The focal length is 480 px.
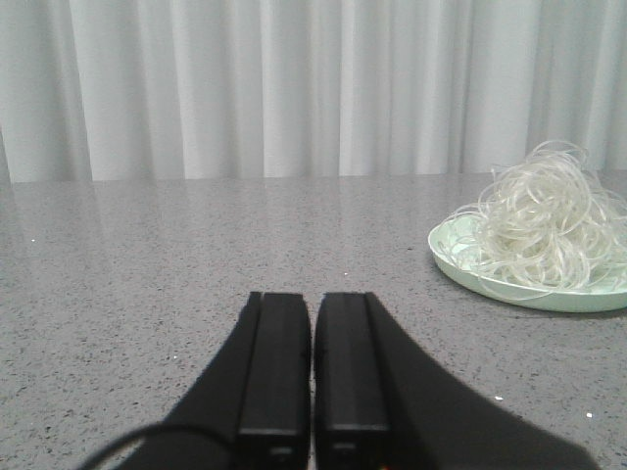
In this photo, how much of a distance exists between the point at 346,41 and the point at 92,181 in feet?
1.56

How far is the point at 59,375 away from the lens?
0.29 m

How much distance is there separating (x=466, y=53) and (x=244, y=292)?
574 mm

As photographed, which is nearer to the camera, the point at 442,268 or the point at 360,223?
the point at 442,268

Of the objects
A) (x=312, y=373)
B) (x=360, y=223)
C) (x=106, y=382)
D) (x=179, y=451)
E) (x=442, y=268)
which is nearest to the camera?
(x=179, y=451)

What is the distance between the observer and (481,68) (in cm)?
77.6

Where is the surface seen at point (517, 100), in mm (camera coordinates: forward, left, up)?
(768, -323, 179)

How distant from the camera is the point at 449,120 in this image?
791 mm

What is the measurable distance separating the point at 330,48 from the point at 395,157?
20.7 cm

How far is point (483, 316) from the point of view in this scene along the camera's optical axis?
1.132ft

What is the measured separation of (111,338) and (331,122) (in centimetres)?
53.8

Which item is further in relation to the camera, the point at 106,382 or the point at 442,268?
the point at 442,268

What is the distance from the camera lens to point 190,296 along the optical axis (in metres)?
0.39

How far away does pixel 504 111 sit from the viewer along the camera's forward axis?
779 mm

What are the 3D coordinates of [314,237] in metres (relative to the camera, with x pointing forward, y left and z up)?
(0.516, -0.001, -0.026)

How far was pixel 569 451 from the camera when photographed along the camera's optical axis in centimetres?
6.1

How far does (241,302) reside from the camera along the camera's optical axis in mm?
377

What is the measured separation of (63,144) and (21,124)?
66mm

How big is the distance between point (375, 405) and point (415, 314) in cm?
28.1

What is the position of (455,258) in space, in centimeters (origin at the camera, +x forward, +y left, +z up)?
(40.5, -11.8, -3.8)

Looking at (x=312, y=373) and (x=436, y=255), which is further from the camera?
(x=436, y=255)

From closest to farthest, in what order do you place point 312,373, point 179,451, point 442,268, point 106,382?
point 179,451
point 312,373
point 106,382
point 442,268

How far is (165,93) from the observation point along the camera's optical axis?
0.77m
